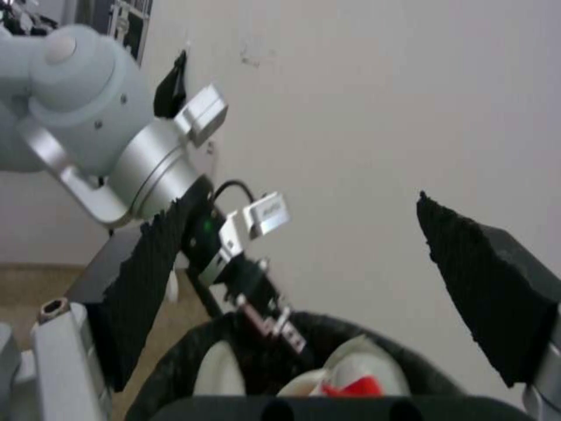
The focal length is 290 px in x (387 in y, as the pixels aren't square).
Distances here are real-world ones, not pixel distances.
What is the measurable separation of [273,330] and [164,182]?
0.149 m

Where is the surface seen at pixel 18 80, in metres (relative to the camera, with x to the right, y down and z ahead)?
(-0.227, -0.086, 0.246)

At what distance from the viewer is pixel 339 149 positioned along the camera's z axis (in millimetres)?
675

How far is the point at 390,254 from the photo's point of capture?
56.6 cm

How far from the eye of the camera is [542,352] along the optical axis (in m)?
0.074

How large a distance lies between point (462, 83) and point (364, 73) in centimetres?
20.6

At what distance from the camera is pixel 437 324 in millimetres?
495

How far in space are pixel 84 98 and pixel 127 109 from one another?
0.109ft

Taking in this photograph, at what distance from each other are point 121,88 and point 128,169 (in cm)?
5.4

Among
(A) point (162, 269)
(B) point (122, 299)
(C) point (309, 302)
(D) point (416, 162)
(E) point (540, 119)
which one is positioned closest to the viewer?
(B) point (122, 299)

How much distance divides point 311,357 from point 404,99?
45.1 cm

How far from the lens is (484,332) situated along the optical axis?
0.088 meters

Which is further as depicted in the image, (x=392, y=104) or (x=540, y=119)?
(x=392, y=104)

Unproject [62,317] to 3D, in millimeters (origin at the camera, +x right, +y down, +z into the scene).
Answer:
(-51, 18, 66)

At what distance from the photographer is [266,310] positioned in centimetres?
28.3

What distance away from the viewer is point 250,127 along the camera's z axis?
93.9cm

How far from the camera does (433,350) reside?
1.625 feet

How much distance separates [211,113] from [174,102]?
4.025ft

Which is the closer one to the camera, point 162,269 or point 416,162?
point 162,269

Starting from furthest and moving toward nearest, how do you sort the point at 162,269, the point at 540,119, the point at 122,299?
1. the point at 540,119
2. the point at 162,269
3. the point at 122,299

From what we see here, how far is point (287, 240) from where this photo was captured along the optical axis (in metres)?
0.769

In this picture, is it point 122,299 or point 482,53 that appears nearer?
point 122,299

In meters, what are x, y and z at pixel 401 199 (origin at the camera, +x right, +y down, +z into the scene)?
(0.237, -0.019, 0.560)
